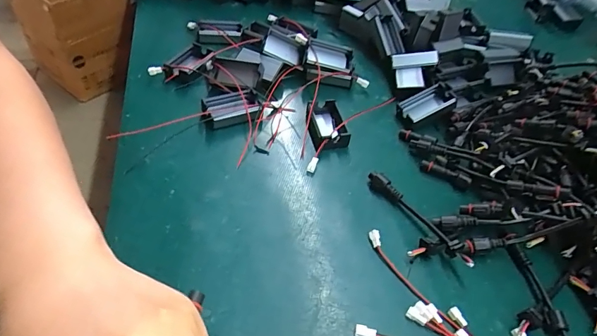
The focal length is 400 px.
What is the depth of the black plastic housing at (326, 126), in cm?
38.6
